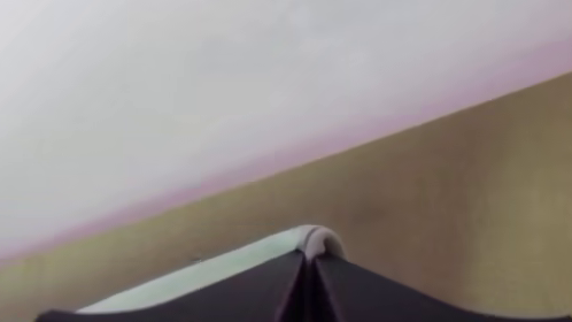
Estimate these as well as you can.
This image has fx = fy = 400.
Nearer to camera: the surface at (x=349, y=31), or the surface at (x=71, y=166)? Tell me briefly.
That's the surface at (x=349, y=31).
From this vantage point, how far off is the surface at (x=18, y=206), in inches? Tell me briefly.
The depth is 10.7 inches.
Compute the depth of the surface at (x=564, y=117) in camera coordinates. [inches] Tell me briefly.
Somewhere near 6.4 inches.
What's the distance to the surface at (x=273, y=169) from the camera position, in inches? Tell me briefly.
Approximately 9.3 inches.
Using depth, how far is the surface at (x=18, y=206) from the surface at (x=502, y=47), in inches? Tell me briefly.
About 14.3 inches apart.
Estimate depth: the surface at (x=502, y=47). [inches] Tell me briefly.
Around 7.2 inches.
